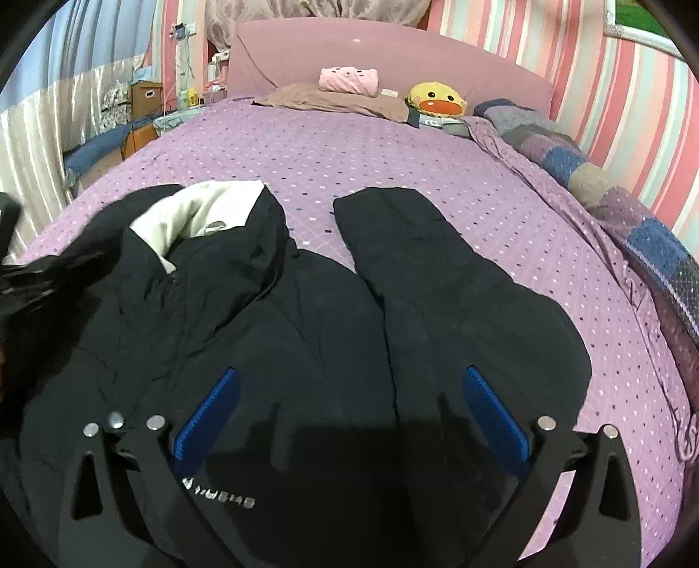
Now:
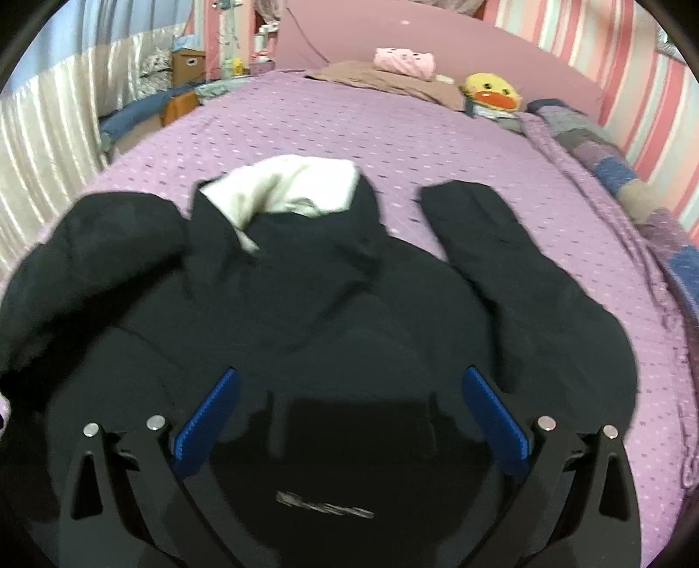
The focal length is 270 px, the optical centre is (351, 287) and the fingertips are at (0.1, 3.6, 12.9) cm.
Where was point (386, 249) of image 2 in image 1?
[289, 260]
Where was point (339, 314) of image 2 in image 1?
[235, 322]
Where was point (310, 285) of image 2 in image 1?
[209, 298]
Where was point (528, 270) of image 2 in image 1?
[445, 265]
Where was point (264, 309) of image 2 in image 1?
[175, 321]
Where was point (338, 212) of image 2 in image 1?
[235, 228]
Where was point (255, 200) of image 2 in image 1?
[175, 227]
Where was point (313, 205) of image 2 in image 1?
[226, 226]
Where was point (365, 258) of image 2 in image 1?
[257, 269]
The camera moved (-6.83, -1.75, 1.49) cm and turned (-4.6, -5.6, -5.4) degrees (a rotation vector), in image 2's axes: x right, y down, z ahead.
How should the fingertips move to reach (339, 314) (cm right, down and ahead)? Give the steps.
Match in image 1: (235, 322)
Lens distortion: too large to triangulate
Estimated depth: about 20.5 cm
Right of the camera = (x - centre x) * depth / focal length = (339 - 351) * 20.5 / 270 = -0.9 cm
Down from the camera = (y - centre y) * depth / focal length = (314 - 287) * 20.5 / 270 = 2.0 cm
Offset = (right, down, depth) - fingertips = (-0.9, 2.0, 20.5) - (0.1, 3.6, 12.9) = (-1.0, -1.6, 7.6) cm
Between the fingers? no
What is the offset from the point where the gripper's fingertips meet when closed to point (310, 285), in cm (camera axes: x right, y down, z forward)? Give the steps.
Match in image 1: (209, 298)
Lens distortion: too large to triangulate
Estimated depth: about 20.1 cm
Right of the camera = (x - centre x) * depth / focal length = (310 - 351) * 20.1 / 270 = -3.1 cm
Down from the camera = (y - centre y) * depth / focal length = (285 - 287) * 20.1 / 270 = -0.1 cm
Offset = (right, down, depth) - fingertips = (-3.1, -0.1, 20.1) - (0.1, 3.6, 12.9) = (-3.2, -3.7, 7.2) cm
Between the fingers? no
